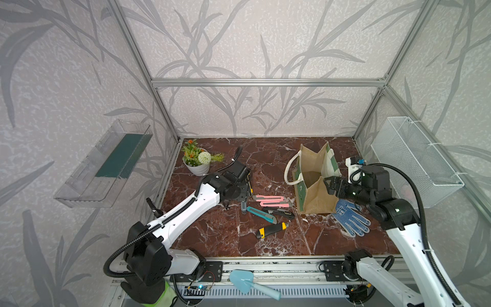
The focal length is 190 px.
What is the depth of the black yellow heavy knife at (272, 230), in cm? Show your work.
Opposite edges: (257, 234), (288, 225)
Physical span ≈ 15.0 cm
Span in pixels = √((288 − 257)² + (234 − 225)²) = 32 px
Depth = focal length × physical span ÷ span in pixels = 190 × 15.0 ÷ 32 = 89.1 cm
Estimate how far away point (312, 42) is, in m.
0.844
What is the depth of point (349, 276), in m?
0.675
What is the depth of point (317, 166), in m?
0.907
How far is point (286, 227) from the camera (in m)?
0.860
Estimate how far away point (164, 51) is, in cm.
85.9
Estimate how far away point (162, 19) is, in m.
0.766
